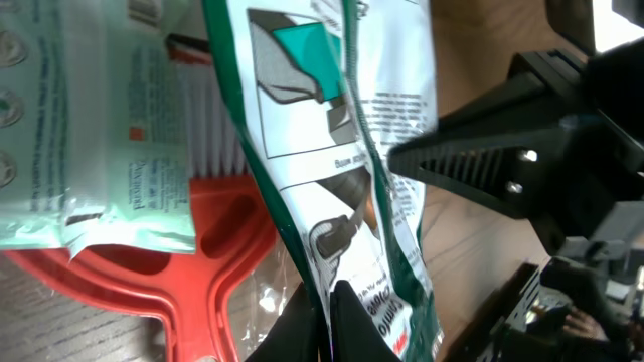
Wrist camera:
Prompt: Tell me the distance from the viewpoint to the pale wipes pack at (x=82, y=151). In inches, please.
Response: 4.8 inches

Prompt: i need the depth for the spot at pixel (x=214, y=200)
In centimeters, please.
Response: 18.6 centimeters

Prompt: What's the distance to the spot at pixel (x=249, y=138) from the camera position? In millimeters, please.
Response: 106 millimeters

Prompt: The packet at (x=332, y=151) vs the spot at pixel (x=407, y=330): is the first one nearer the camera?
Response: yep

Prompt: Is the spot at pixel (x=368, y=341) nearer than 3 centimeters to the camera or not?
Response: nope

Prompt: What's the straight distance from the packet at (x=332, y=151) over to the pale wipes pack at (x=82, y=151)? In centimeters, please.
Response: 9.5 centimeters

